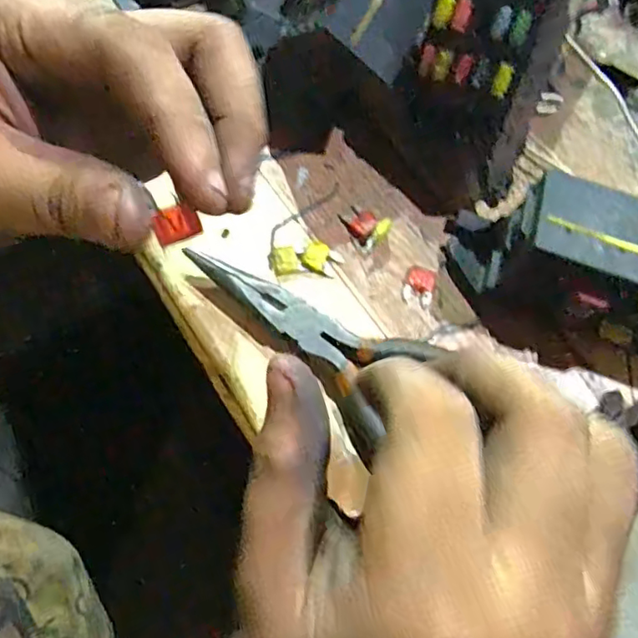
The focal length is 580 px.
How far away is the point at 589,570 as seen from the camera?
0.135 m

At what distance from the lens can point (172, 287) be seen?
238 millimetres

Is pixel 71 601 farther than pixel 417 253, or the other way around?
pixel 71 601

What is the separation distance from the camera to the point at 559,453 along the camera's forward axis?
0.418 feet

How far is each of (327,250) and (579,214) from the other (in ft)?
0.311

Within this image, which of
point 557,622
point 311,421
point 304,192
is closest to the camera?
point 557,622

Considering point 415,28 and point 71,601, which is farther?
point 71,601

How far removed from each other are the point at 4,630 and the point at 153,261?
18.8 centimetres

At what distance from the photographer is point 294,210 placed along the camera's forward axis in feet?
0.826

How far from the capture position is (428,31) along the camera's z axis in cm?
22.6

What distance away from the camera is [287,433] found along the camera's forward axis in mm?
142

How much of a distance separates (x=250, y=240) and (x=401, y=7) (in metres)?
0.112

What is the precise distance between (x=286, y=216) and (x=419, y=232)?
2.31 inches

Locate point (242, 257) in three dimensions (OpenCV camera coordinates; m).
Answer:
(-0.033, -0.027, 0.241)

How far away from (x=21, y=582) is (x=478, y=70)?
36.5cm

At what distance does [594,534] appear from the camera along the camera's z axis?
0.137m

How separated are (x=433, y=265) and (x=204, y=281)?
0.316 feet

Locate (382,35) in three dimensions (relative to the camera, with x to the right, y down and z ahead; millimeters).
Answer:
(25, -112, 220)

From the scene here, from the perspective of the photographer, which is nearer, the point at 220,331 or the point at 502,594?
the point at 502,594

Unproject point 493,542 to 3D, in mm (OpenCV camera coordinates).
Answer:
(35, 44, 125)

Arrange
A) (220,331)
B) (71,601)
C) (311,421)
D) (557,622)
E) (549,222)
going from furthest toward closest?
(71,601) → (220,331) → (549,222) → (311,421) → (557,622)

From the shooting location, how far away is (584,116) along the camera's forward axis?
0.950 feet

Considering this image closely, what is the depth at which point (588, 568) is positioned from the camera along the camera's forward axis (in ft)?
0.442
